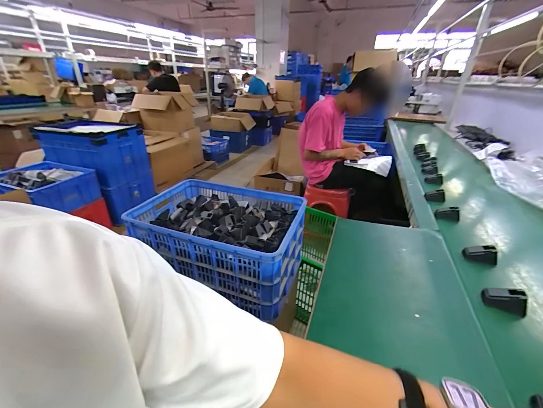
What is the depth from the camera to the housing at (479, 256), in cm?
63.2
